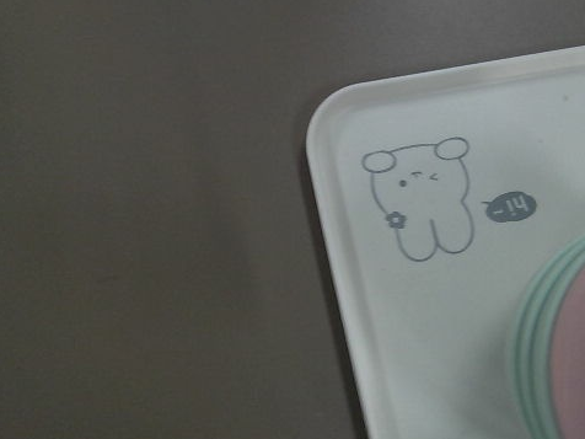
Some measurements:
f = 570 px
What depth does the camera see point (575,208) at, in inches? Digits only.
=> 11.9
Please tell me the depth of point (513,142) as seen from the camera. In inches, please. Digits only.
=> 12.2
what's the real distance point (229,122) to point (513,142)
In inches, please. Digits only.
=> 6.2
